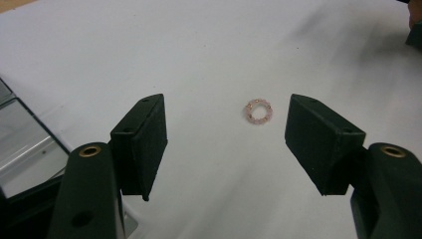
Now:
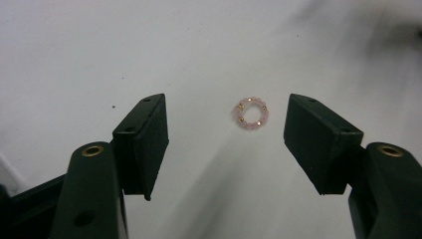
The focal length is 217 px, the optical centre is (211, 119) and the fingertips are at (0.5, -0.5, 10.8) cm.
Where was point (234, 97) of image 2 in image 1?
[243, 99]
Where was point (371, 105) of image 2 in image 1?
[364, 104]
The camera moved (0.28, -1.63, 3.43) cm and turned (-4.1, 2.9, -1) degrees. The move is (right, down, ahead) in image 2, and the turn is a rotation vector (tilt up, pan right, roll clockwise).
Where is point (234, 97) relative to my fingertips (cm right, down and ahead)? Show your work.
Match in image 1: (243, 99)
Lens distortion: small
Without the rotation = (243, 99) rotated by (4.1, -2.9, 1) degrees = (233, 84)
Parallax in y = 84 - 97 = -13 px
Pixels from centre = 84 - 119 = -35 px
Depth = (focal length * move down - pixels from centre * move ahead) / parallax = (217 * (-1.63) - (-35) * 3.43) / (-13) = (-353.71 - (-120.05)) / (-13) = -233.66 / (-13) = 18.0 cm
Right of the camera = (x - centre x) * depth / focal length = (234 - 211) * 18.0 / 217 = 1.9 cm
Down from the camera = (y - centre y) * depth / focal length = (97 - 119) * 18.0 / 217 = -1.8 cm
From the fingertips = (right, down, depth) - fingertips = (1.9, -1.8, 18.0) - (0.5, -0.5, 10.8) = (1.4, -1.3, 7.2) cm
Between the fingers? no
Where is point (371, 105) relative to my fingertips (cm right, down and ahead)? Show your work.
Match in image 1: (364, 104)
Lens distortion: small
Without the rotation = (364, 104) rotated by (4.1, -2.9, 1) degrees = (349, 92)
Parallax in x = 349 - 371 = -22 px
Pixels from centre = 349 - 211 = 138 px
Depth = (focal length * move right - pixels from centre * move ahead) / parallax = (217 * 0.28 - 138 * 3.43) / (-22) = (60.76 - 473.34) / (-22) = -412.58 / (-22) = 18.8 cm
Right of the camera ≈ 14.1 cm
Down from the camera ≈ -1.3 cm
From the fingertips = (right, down, depth) - fingertips = (14.1, -1.3, 18.8) - (0.5, -0.5, 10.8) = (13.6, -0.8, 8.0) cm
Between the fingers? no
